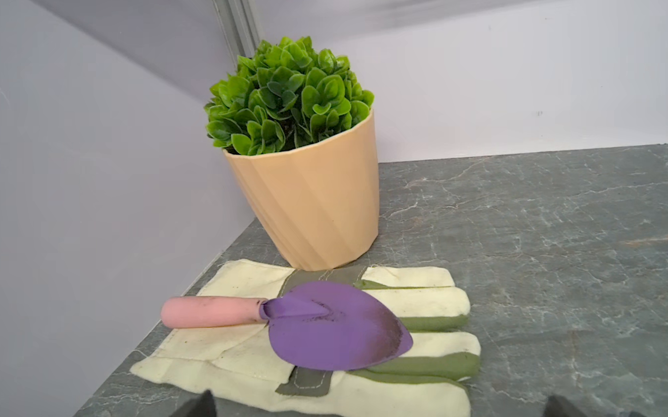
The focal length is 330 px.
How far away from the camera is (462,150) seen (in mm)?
484

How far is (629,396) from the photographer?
164mm

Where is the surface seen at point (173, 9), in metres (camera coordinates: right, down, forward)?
(-0.186, -0.220, 0.435)

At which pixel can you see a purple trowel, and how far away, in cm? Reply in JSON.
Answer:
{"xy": [332, 327], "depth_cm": 22.9}

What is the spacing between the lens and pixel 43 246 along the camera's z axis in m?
0.304

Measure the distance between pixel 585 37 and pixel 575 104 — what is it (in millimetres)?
72

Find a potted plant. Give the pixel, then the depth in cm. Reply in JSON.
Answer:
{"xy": [301, 163], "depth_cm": 25.6}

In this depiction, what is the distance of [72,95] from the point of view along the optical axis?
0.332 meters

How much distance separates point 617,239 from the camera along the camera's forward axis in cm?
26.2

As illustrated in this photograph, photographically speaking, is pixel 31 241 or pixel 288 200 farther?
pixel 31 241

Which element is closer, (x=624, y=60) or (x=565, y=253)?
(x=565, y=253)

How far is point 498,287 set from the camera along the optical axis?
25.3 cm

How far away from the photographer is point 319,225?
289 millimetres

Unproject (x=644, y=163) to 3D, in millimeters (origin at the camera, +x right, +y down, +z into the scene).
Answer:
(350, -48, 341)

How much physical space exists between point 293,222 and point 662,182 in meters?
0.372

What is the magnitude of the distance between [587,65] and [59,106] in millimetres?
559

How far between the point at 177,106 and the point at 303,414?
14.25 inches

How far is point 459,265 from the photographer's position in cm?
28.5

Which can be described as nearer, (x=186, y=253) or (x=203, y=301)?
(x=203, y=301)
